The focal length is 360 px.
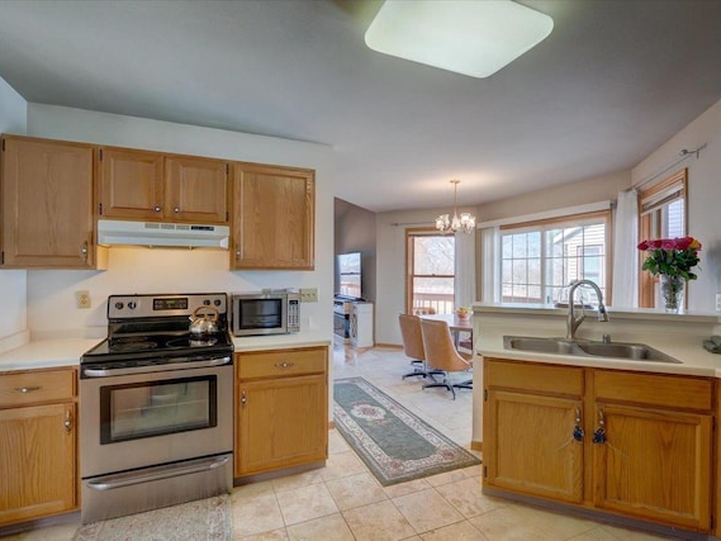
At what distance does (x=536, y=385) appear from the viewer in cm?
204

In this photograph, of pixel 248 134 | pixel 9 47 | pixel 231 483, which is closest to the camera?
pixel 9 47

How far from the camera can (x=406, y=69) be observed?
1.91 meters

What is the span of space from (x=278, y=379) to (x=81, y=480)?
111cm

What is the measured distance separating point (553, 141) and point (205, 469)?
3433 millimetres

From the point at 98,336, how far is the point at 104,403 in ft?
2.16

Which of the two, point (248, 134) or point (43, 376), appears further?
point (248, 134)

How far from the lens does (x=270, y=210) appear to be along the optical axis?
8.54 ft

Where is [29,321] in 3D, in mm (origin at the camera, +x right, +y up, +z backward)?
(-2108, -322, -2265)

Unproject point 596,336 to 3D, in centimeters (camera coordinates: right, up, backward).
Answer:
(156, -44, -246)

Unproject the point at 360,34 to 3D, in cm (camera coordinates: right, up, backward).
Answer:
(0, 106, -163)

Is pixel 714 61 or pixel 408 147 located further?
pixel 408 147

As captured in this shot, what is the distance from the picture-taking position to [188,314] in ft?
8.29

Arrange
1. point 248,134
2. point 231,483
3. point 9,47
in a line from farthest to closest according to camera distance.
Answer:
point 248,134, point 231,483, point 9,47

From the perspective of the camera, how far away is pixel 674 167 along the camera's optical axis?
117 inches

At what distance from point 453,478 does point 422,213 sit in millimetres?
4470

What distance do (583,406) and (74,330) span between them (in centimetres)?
310

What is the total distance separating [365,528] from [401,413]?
5.14 ft

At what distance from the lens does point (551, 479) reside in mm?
2037

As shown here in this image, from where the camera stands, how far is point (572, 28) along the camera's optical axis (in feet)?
5.23

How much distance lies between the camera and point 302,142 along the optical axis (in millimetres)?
2999

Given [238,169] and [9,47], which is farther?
[238,169]

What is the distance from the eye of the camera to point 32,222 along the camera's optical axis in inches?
80.4
